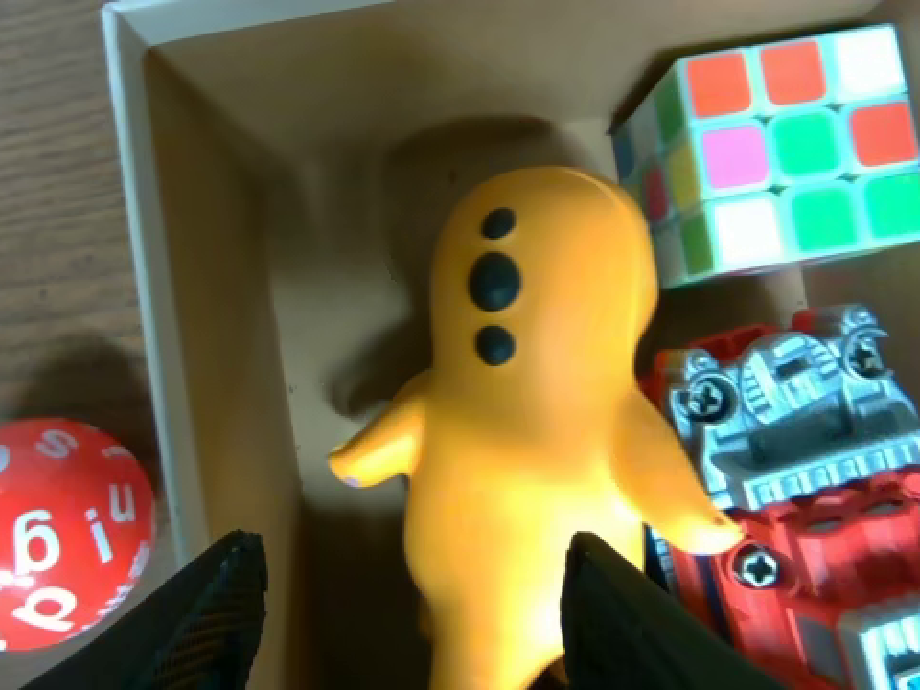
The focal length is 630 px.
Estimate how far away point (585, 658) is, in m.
0.083
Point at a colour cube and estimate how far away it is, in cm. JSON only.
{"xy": [769, 150], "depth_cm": 15.3}
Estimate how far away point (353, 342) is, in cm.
21.3
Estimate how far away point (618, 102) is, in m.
0.198
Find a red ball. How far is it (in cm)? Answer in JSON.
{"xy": [27, 543], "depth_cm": 15.6}
